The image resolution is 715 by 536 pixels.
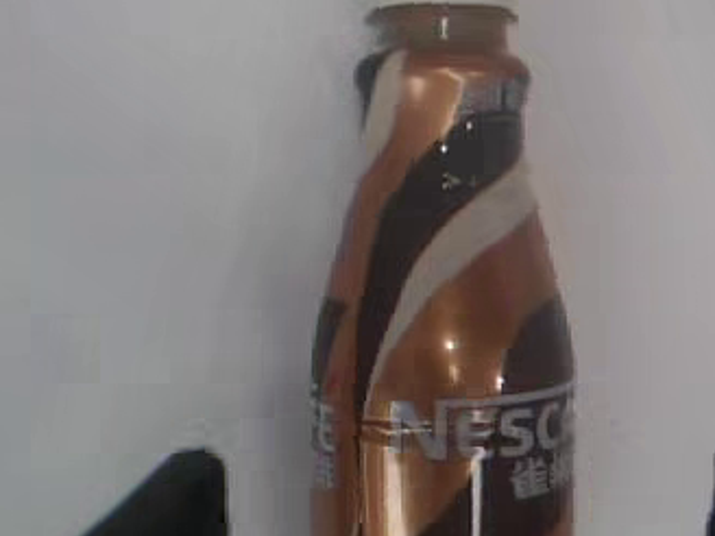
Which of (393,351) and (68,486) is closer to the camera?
(393,351)

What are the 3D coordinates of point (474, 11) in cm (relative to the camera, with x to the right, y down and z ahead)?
(2.4, -5.2, 21.6)

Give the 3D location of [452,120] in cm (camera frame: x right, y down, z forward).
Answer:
(1.9, -3.0, 21.3)

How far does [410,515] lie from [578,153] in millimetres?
101

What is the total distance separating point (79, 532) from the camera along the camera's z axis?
0.846ft

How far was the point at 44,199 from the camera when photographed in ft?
0.81

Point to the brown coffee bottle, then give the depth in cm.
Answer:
[450, 410], 20.8 cm

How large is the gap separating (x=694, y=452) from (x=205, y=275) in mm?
132

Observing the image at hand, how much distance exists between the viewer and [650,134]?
262 millimetres

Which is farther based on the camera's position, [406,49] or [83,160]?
[83,160]

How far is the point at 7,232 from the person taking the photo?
0.25 meters

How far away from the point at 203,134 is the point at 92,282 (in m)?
0.04

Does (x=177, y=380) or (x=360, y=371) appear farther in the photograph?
(x=177, y=380)

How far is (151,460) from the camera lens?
10.13 inches

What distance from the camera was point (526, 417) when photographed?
21.1 cm

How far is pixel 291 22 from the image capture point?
0.817 feet

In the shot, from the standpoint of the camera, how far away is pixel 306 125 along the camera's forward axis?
0.25m

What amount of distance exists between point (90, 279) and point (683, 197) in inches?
5.69
